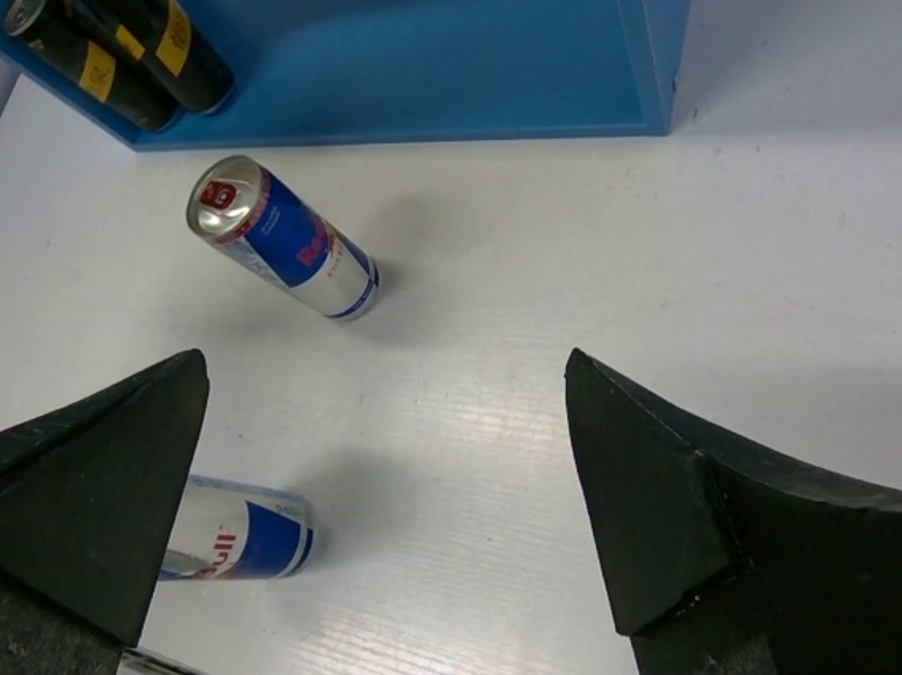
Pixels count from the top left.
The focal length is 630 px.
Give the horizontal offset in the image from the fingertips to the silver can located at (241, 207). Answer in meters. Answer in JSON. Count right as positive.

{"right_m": -0.081}

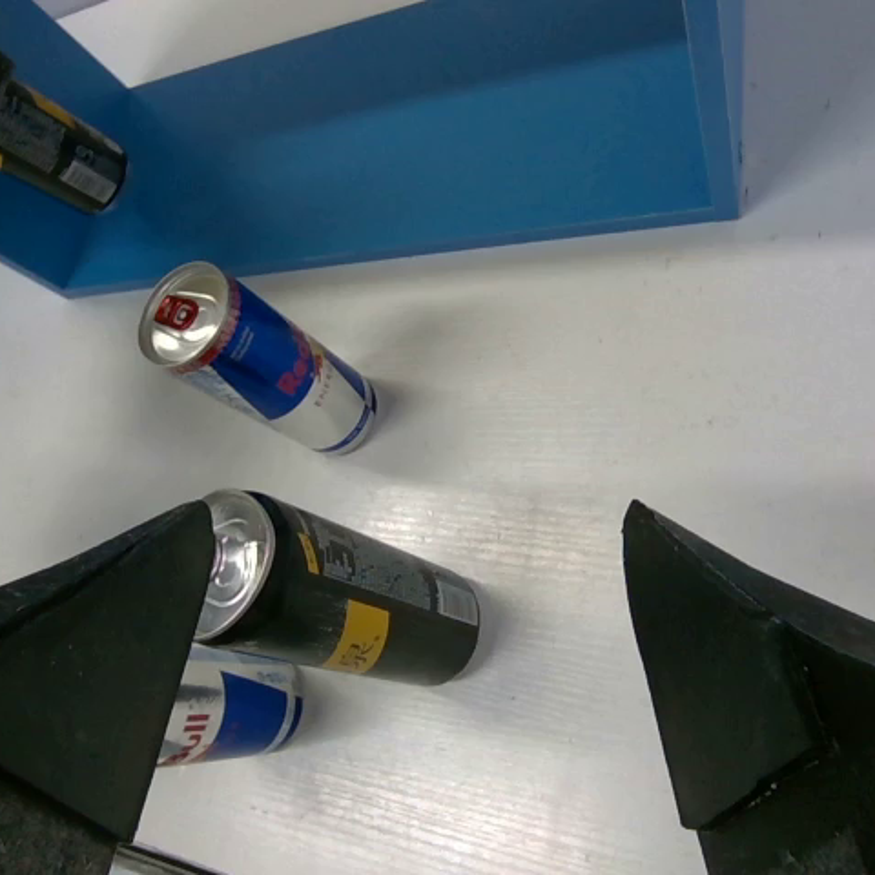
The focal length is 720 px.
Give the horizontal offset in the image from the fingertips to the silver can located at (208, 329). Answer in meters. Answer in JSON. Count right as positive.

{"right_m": -0.095}

